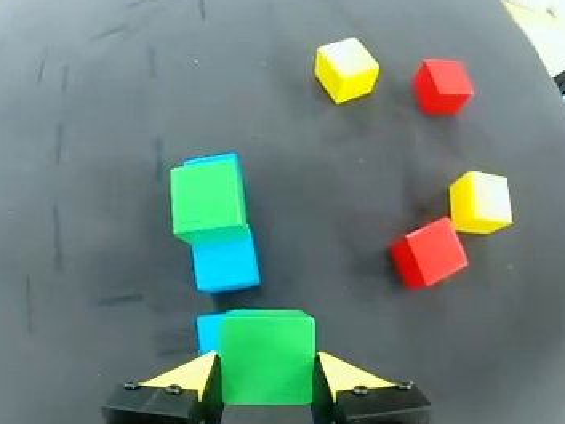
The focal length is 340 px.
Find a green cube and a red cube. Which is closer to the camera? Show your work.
Green cube: pixel (268, 346), depth: about 10.1 cm
Red cube: pixel (431, 253), depth: about 16.6 cm
Depths: 10.1 < 16.6
Answer: green cube
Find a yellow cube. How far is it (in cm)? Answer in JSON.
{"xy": [344, 66], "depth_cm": 19.1}
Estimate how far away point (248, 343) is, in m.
0.102
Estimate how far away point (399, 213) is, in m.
0.201
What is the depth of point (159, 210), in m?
0.206
